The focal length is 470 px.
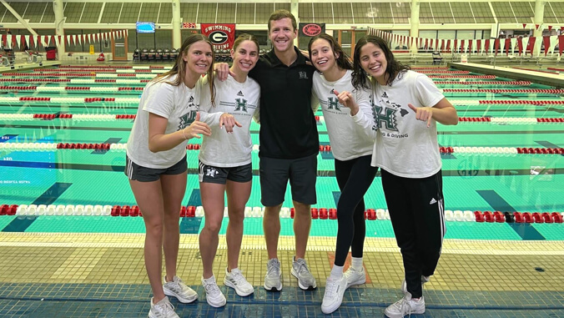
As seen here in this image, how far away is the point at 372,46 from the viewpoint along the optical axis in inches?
90.0

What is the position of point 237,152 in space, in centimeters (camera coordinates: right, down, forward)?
(-24, -4, 250)

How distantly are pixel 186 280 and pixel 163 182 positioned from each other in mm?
680

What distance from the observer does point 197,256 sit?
9.95 feet

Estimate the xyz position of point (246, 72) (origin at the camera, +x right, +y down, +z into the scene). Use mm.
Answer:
(-189, -462, 2492)

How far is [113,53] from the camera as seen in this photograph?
29.2 meters

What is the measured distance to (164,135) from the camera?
2.13 m

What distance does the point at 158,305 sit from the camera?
232 cm

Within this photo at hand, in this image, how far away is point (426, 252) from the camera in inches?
93.8

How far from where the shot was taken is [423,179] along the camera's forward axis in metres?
2.29

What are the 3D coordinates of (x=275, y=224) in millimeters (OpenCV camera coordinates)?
(-37, 388, 2752)

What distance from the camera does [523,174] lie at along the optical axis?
5691mm

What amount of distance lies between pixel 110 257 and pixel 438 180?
6.73ft

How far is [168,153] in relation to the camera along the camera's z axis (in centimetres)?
230

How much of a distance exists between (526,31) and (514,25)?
1.69m

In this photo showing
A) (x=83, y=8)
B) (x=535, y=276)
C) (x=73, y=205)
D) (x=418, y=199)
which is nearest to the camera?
(x=418, y=199)

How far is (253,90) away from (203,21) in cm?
2852

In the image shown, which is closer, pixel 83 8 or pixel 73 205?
pixel 73 205

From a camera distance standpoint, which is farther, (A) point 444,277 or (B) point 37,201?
(B) point 37,201

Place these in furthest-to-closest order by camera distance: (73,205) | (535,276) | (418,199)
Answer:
(73,205) → (535,276) → (418,199)

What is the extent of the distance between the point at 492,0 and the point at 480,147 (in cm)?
2661

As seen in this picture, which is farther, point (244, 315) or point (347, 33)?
point (347, 33)

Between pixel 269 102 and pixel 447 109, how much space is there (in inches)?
36.6
